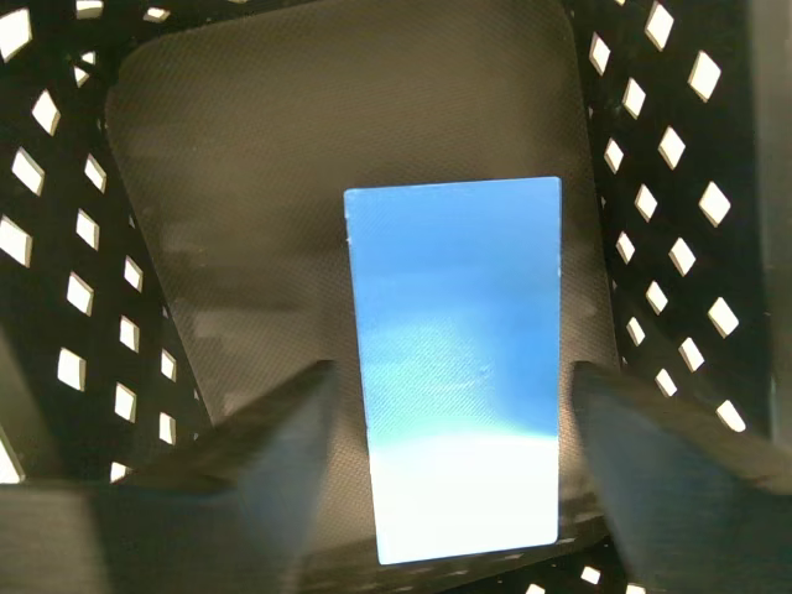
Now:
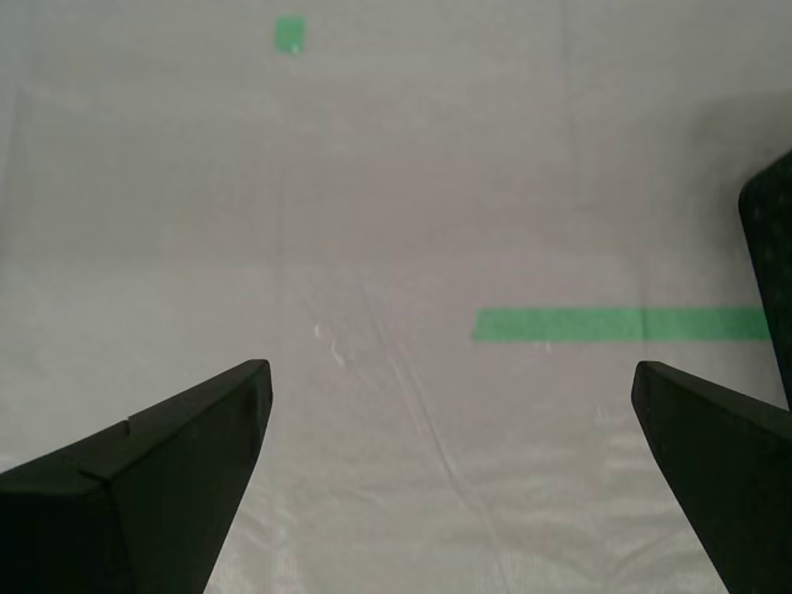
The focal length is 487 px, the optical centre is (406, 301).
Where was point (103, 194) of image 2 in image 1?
out of view
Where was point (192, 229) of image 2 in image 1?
out of view
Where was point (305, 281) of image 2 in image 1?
out of view
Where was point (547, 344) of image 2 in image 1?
out of view
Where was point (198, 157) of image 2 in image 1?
out of view
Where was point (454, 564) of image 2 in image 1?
out of view
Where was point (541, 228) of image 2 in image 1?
out of view
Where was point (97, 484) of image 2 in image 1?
on the gripper
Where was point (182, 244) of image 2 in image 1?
out of view
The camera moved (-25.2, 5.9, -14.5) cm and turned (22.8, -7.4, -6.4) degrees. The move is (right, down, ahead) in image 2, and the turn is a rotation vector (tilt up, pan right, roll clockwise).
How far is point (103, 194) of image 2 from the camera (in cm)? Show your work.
Match in image 1: out of view, so can't triangulate
Depth ≈ 29.1 cm
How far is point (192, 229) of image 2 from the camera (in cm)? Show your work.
Match in image 1: out of view, so can't triangulate
Depth ≈ 28.6 cm
